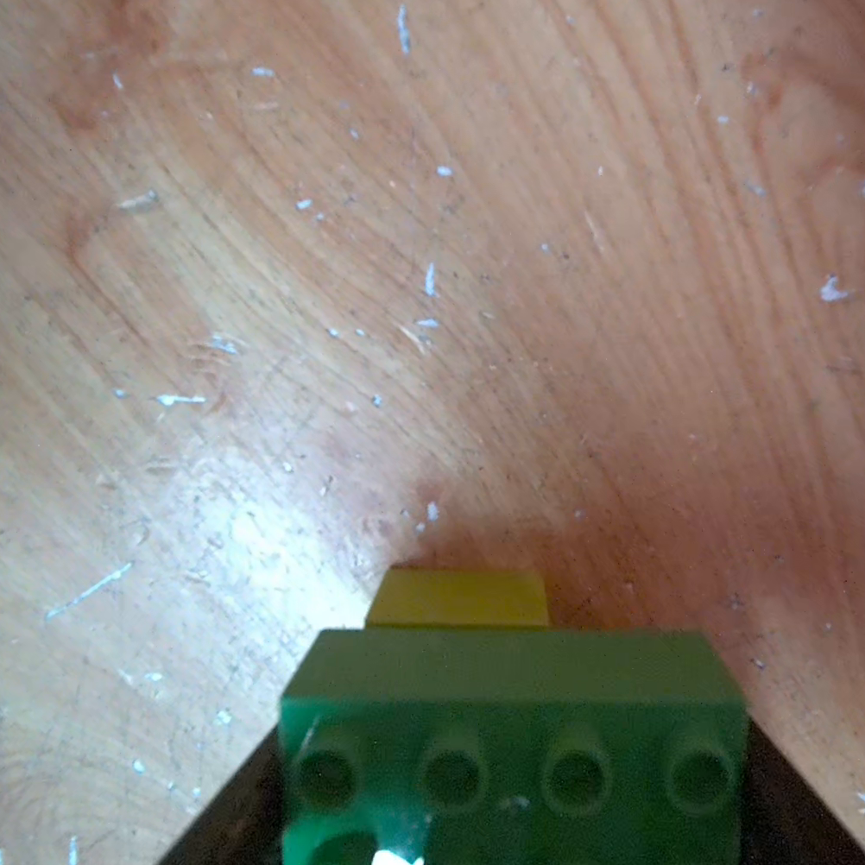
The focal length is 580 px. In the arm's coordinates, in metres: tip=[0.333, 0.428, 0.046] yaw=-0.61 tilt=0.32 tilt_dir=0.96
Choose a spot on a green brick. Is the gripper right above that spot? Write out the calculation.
Green brick: at (529, 757)
Spot straight below the gripper: (521, 746)
Offset right in the picture ≈ 0.001 m
Offset up in the picture ≈ 0.015 m
Picture right, in the arm's axes = (cos(yaw), sin(yaw)) = (cos(-0.61), sin(-0.61)) = (0.820, -0.573)
Picture up, in the arm's axes = (-sin(yaw), cos(yaw)) = (0.573, 0.820)
Move = offset right * picture right + offset up * picture up = 0.001 * (0.820, -0.573) + 0.015 * (0.573, 0.820) = (0.009, 0.012) m
Target = tip + move = (0.333, 0.428) + (0.009, 0.012) = (0.342, 0.440) m
Distance to move = sqrt(0.009^2 + 0.012^2) = 0.015 m
Lined up (within 0.02 m)? 0.015 < 0.02, so yes
